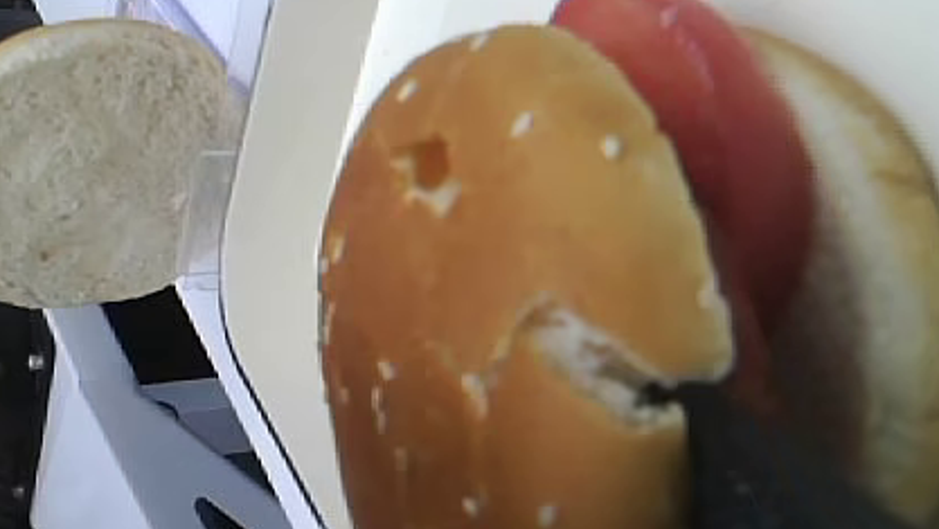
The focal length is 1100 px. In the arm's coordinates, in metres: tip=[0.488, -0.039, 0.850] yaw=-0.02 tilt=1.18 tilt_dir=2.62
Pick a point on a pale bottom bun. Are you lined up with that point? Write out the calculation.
Pale bottom bun: pixel (881, 296)
Where the gripper would land if lowered straight down: (392, 446)
Offset right in the image ≈ 0.018 m
Offset up in the image ≈ 0.017 m
Image right, in the arm's axes = (cos(yaw), sin(yaw)) = (cos(-0.02), sin(-0.02)) = (1.000, -0.020)
Image up, in the arm's axes = (-sin(yaw), cos(yaw)) = (0.020, 1.000)
Move = offset right × image right + offset up × image up = 0.018 × (1.000, -0.020) + 0.017 × (0.020, 1.000) = (0.018, 0.017) m
Goal = tip + move = (0.488, -0.039) + (0.018, 0.017) = (0.506, -0.022) m
Distance to move = √(0.018² + 0.017²) = 0.025 m
Lined up (within 0.02 m)? 0.025 ≥ 0.02, so no
